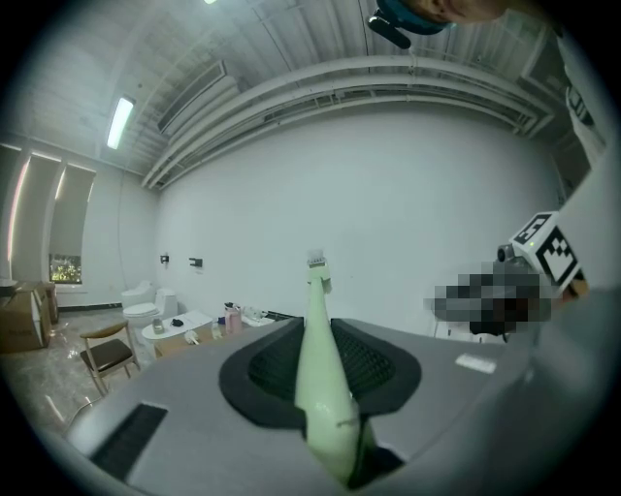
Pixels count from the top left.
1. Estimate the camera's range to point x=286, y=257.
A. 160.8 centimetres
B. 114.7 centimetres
B. 114.7 centimetres
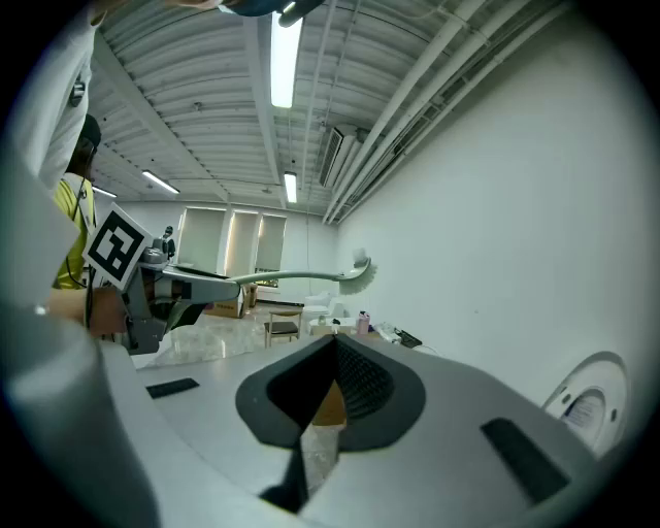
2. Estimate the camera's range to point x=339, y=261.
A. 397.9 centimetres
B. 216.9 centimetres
A. 397.9 centimetres
